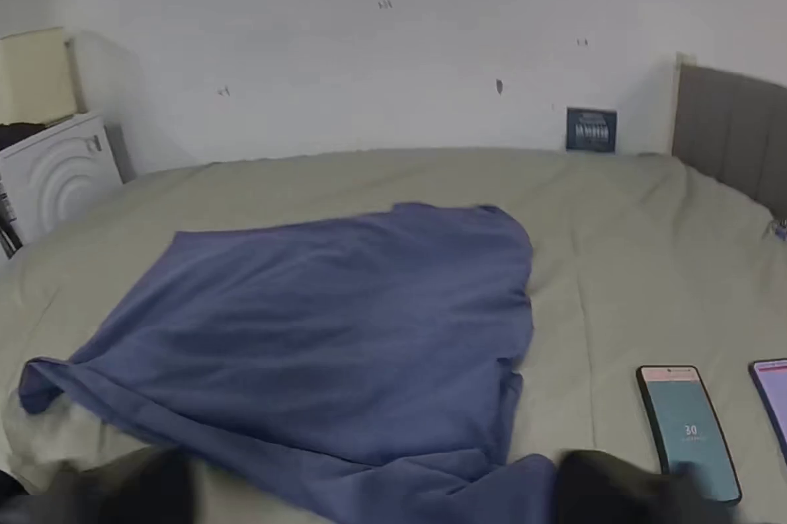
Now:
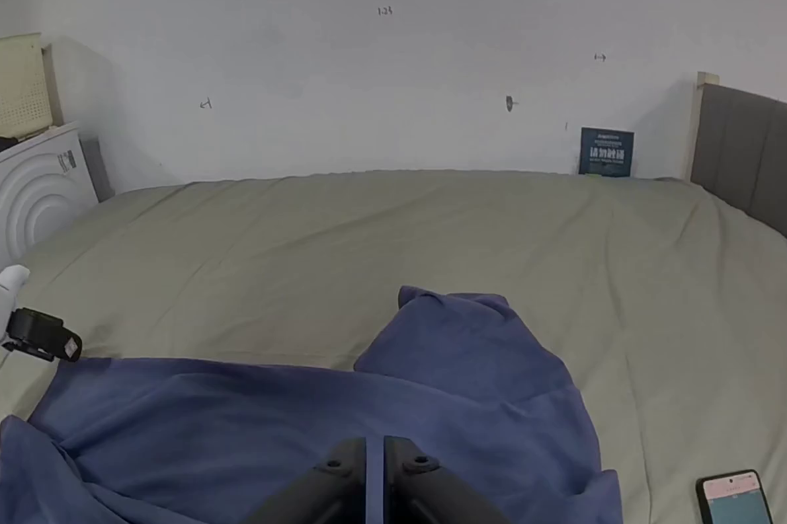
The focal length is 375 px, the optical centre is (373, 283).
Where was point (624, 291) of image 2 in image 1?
[583, 233]
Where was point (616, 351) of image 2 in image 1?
[568, 273]
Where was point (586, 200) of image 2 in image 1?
[563, 168]
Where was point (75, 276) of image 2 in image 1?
[111, 239]
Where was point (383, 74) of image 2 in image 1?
[384, 63]
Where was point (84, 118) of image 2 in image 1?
[107, 106]
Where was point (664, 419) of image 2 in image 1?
[607, 322]
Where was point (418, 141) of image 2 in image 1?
[417, 122]
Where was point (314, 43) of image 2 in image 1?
[322, 36]
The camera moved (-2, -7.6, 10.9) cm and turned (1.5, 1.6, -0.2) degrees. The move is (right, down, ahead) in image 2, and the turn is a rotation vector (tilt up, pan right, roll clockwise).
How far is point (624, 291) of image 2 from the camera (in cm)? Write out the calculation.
Same point in image 1: (583, 233)
Lens distortion: too large to triangulate
Depth by eye ≈ 43.3 cm
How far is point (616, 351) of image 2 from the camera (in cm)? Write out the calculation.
Same point in image 1: (568, 273)
Lens distortion: too large to triangulate
Depth by eye ≈ 35.4 cm
